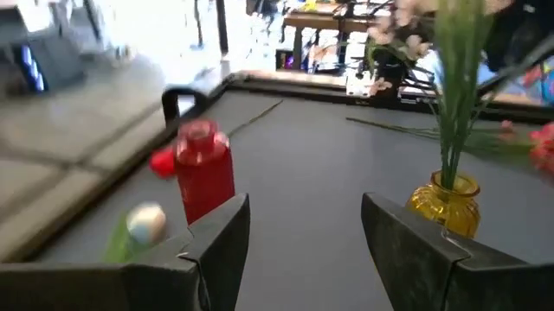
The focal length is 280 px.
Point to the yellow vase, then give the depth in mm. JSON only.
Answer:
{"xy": [446, 203], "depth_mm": 222}

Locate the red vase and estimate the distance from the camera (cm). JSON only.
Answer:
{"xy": [205, 168], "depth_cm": 24.1}

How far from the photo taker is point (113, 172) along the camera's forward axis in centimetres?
37.6

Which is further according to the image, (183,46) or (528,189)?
(183,46)

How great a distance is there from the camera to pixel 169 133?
474 mm

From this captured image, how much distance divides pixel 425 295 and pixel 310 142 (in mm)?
425

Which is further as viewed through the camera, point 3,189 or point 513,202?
point 3,189

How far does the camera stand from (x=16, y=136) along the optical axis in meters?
2.11

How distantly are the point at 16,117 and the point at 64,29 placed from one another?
1088 millimetres

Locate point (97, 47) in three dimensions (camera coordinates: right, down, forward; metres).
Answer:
(-2.320, -1.416, 3.526)

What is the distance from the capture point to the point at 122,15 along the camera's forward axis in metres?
3.71

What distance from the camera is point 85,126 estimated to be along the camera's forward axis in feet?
7.40

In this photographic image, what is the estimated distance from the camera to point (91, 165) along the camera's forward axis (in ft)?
5.97

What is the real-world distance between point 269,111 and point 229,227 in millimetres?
523

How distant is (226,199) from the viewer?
27.0 cm

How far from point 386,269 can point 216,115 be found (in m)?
0.52

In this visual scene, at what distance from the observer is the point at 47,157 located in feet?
6.20

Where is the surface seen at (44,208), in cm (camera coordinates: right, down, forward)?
(-126.9, 27.3, 149.4)

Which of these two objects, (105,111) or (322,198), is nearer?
(322,198)
